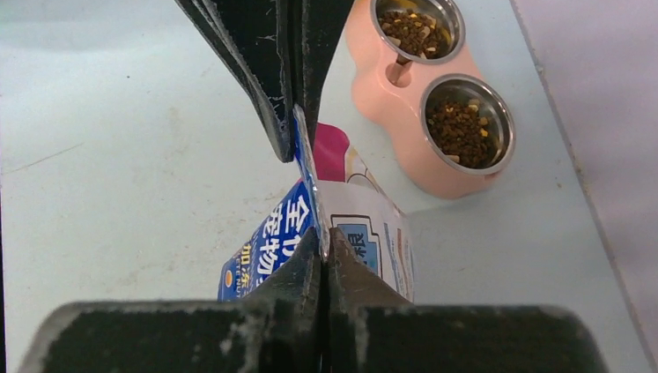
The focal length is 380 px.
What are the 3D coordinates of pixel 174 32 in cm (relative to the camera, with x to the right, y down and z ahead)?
(-18.4, -18.3, 44.9)

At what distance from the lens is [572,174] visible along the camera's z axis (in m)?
0.557

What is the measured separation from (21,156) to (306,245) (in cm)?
38.8

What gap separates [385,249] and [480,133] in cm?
35.5

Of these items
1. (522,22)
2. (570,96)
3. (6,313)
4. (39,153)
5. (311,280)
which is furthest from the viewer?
(522,22)

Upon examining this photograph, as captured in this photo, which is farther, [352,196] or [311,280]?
[352,196]

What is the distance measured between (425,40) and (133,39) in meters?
0.359

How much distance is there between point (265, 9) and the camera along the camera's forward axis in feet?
0.312

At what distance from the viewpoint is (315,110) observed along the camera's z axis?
13.5 centimetres

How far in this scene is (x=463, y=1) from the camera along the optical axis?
0.596 m

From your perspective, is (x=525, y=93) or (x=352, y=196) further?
(x=525, y=93)

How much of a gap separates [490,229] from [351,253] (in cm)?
42.8

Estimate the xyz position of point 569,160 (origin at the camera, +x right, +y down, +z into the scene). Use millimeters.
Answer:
(358, -39, 564)

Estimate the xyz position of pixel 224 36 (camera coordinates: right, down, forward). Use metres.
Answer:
(-0.027, -0.039, 0.099)

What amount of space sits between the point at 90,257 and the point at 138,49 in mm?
236

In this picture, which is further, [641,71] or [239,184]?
[641,71]

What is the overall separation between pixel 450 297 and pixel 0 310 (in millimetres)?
452

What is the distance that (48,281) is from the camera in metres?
0.345

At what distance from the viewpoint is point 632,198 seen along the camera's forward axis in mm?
513

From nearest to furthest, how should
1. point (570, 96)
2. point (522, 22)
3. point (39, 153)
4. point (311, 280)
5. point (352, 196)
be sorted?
point (311, 280)
point (352, 196)
point (39, 153)
point (570, 96)
point (522, 22)

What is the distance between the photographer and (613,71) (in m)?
0.515

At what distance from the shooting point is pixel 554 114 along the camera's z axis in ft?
1.922

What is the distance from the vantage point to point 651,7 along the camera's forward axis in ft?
1.534
